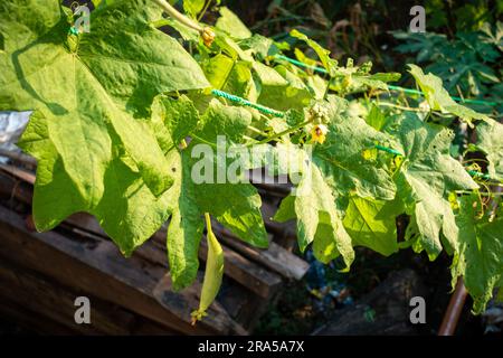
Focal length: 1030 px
How far is the green twine near (281, 115) located from the vine stem near (283, 133)?

Straight line: 0.3 feet.

Depth estimate for the large green leaf near (206, 184), please.

Roughly 4.3 feet from the viewpoint.

Find the difference in distance from the camera, the spot at pixel (417, 166) versus the spot at pixel (97, 58).

0.9 feet behind.

So is the green twine near (281, 115) further from the camera than 5.9 feet, would you say? Answer yes or no.

no

